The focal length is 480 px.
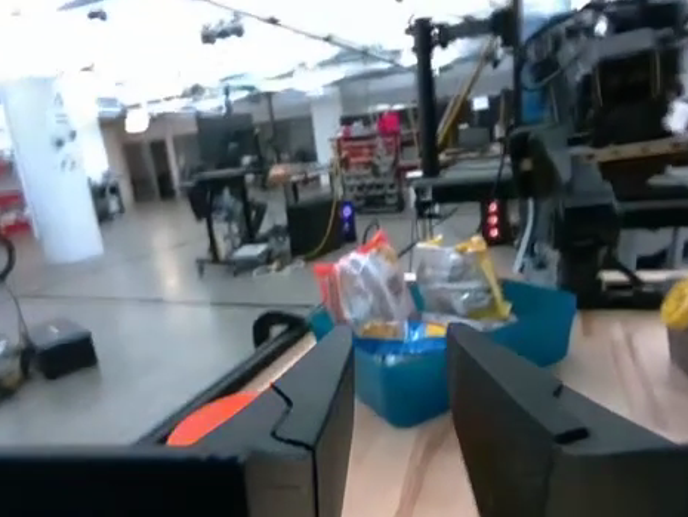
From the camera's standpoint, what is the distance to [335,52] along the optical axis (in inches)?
195.98

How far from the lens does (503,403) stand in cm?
7.1

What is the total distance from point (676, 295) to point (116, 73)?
587.9 centimetres

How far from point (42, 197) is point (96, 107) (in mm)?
1233

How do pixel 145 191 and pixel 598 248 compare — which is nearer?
pixel 598 248

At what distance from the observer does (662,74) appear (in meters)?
0.36

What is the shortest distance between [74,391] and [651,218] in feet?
8.86

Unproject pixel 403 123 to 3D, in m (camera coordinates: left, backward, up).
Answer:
(-0.606, -4.887, 1.375)

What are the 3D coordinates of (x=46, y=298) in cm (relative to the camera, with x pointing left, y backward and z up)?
(266.9, -434.2, -35.9)

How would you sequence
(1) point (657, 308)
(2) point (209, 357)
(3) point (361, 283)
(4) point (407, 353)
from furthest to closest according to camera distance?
(2) point (209, 357), (1) point (657, 308), (3) point (361, 283), (4) point (407, 353)

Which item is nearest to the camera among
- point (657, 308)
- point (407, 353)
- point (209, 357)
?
point (407, 353)

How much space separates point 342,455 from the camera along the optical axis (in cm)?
8.0

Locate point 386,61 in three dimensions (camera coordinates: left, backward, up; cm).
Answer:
(-44.5, -493.5, 203.2)

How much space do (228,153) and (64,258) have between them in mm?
2296

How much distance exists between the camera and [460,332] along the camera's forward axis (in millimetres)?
98

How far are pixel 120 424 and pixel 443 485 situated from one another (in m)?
2.17

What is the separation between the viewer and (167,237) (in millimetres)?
5537

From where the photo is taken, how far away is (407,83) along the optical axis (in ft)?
16.41

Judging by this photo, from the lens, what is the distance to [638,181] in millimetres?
392

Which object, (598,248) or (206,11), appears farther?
(206,11)

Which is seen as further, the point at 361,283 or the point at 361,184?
the point at 361,184

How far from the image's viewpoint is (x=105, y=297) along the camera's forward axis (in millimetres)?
4289

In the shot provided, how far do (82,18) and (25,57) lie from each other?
65.9 cm
